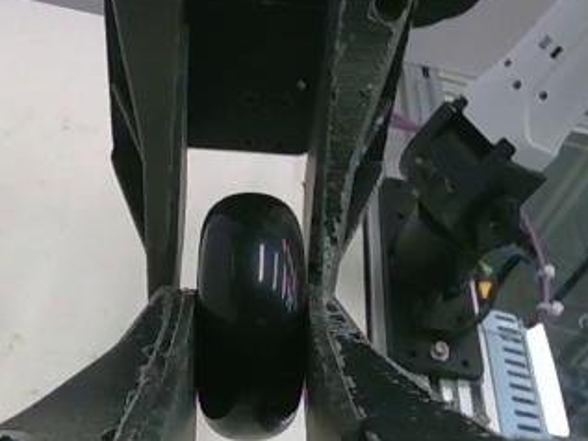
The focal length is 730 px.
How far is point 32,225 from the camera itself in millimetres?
523

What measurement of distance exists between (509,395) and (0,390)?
0.35 m

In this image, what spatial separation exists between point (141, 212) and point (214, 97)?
0.131 ft

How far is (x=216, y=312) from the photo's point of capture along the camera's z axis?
127mm

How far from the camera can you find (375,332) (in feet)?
1.77

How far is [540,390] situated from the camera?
542mm

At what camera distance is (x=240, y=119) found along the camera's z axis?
8.44 inches

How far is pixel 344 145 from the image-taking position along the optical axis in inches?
6.49

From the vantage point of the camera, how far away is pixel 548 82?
1.498ft

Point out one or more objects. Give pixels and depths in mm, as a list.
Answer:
- glossy black charging case (253,340): 125 mm

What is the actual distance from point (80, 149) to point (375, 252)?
25.5 cm

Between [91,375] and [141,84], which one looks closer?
[91,375]

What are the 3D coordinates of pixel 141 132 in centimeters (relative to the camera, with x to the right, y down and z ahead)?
(-3.5, -2.0, 16.3)

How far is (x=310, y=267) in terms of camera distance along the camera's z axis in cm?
16.2

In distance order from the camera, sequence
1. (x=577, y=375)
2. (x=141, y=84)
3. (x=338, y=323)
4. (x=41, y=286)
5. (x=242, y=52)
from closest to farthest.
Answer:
(x=338, y=323), (x=141, y=84), (x=242, y=52), (x=41, y=286), (x=577, y=375)

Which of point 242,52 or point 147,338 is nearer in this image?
point 147,338

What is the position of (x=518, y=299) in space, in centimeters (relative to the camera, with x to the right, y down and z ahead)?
(18.1, 6.4, 60.0)

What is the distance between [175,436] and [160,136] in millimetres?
82
